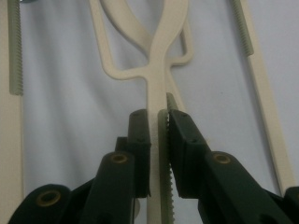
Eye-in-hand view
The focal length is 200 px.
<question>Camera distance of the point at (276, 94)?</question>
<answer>17.6 cm.</answer>
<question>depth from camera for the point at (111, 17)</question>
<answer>16.1 cm.</answer>
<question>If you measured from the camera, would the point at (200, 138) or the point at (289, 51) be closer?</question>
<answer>The point at (200, 138).</answer>
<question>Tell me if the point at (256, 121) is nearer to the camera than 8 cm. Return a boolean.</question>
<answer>False</answer>
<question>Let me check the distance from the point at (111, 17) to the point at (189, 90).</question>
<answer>8.5 cm.</answer>
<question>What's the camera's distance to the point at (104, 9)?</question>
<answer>16.2 cm.</answer>
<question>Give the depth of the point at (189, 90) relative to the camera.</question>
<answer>16.4 cm.</answer>
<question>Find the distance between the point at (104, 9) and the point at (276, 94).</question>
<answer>15.9 cm.</answer>
